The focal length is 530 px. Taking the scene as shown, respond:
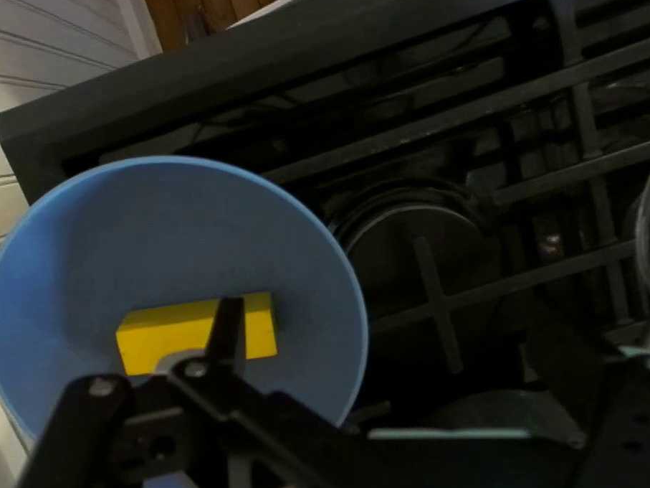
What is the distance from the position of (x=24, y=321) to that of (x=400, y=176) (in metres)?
0.22

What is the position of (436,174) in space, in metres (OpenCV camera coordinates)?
(0.068, -0.043, 0.331)

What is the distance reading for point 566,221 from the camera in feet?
1.05

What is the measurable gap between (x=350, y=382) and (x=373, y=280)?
106mm

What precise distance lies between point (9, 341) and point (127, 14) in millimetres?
946

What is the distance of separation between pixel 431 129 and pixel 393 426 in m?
0.18

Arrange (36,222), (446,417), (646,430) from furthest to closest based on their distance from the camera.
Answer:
1. (446,417)
2. (36,222)
3. (646,430)

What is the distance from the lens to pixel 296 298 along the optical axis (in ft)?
0.93

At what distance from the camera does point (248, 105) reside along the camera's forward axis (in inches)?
11.33

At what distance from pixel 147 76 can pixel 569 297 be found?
0.899ft

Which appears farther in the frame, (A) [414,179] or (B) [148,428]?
(A) [414,179]

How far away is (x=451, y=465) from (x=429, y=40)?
0.822 ft

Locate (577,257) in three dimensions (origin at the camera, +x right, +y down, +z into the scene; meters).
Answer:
(0.142, 0.008, 0.309)

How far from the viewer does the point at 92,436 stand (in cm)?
9.0

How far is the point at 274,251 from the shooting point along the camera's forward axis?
270mm

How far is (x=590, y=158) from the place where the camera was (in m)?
0.30

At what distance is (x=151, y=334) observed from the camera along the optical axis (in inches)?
10.47

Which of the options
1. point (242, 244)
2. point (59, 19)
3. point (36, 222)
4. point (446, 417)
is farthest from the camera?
point (59, 19)

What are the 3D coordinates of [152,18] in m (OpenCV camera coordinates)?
(-0.392, -0.511, 1.175)

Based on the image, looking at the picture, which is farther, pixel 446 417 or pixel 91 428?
pixel 446 417

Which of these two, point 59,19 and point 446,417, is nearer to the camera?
point 446,417

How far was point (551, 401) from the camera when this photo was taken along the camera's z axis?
29.2cm

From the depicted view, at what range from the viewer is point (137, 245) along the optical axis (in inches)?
10.52
